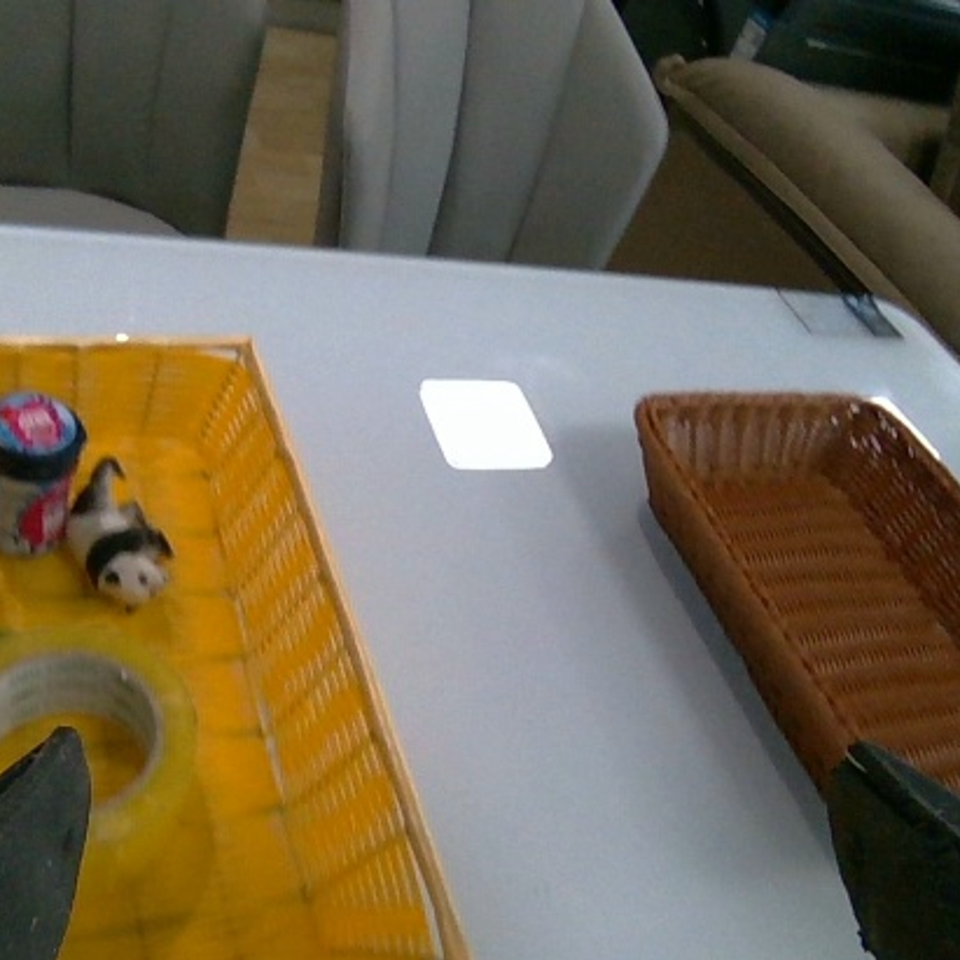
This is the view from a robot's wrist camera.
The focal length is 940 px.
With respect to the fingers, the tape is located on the left.
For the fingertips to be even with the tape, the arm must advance twenty-five centimetres.
